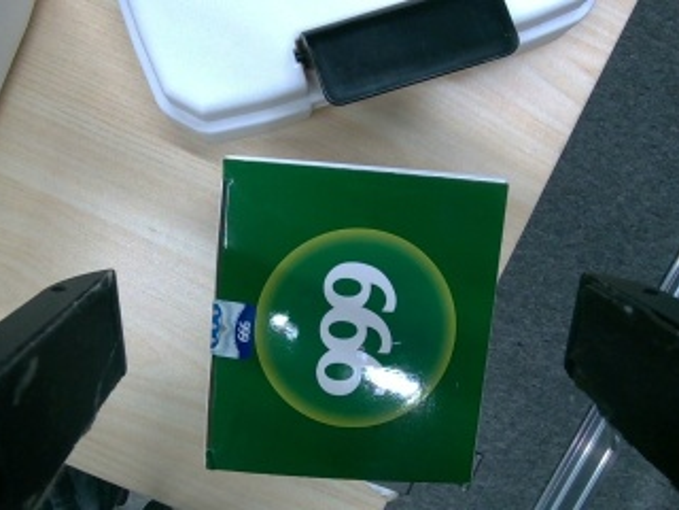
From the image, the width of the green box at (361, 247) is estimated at 7.3cm.
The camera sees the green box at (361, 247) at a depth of 12.0cm.
